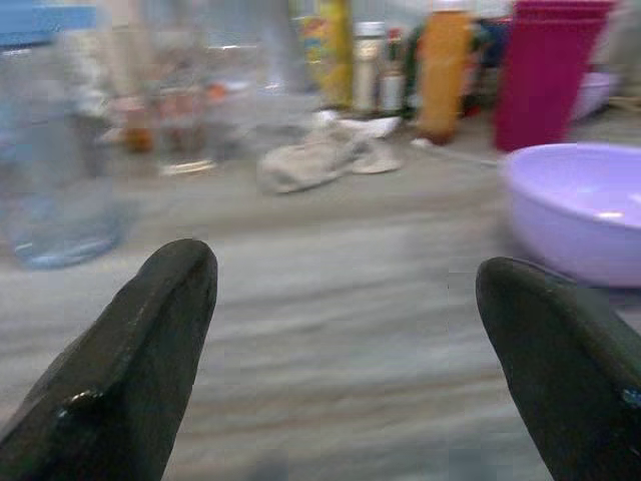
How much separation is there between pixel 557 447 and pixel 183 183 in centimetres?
39.8

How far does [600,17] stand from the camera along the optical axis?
39.5 cm

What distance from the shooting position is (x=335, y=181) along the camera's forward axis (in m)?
0.410

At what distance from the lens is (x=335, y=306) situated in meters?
0.247

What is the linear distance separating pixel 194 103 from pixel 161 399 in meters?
0.401

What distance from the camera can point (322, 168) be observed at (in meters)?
0.404

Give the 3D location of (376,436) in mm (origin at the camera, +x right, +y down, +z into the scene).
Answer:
(22, 85, 175)

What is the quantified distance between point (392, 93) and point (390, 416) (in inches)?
20.06

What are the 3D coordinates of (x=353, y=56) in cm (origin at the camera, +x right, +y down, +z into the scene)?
(4.3, -27.7, 61.1)

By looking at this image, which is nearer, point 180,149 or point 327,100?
point 180,149

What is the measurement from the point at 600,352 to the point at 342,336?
0.560 feet

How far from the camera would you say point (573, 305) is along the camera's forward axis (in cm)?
7.1

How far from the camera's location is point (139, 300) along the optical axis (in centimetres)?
7.0

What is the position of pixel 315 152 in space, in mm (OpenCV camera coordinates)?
(-9, -90, 420)

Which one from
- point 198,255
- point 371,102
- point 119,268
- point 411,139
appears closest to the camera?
point 198,255

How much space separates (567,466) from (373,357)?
144mm

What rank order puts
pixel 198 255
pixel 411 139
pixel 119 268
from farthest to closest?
pixel 411 139 → pixel 119 268 → pixel 198 255

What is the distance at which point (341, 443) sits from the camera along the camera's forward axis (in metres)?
0.173

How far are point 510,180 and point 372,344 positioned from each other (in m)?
0.136

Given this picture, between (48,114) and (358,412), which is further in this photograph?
(48,114)

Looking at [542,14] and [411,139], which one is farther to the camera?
[411,139]

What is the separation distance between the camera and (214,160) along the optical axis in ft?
1.508

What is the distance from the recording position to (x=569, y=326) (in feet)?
0.223
